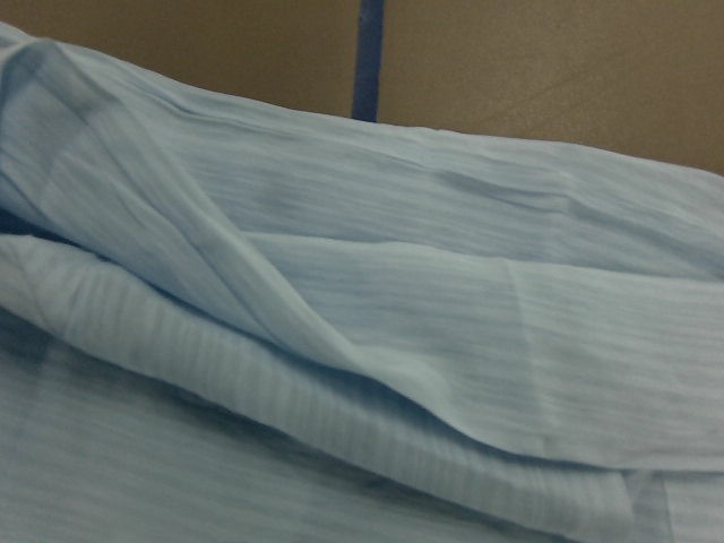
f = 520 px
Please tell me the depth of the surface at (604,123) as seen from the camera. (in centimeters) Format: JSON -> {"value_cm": 20}
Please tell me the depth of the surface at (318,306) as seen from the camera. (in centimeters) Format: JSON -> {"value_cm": 17}
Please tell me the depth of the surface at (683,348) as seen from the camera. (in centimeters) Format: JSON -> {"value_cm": 17}
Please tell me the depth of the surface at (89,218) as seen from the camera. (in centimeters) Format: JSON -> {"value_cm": 17}
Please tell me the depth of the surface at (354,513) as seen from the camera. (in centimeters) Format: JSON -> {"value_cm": 16}
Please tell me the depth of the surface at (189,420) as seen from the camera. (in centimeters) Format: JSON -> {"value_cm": 17}
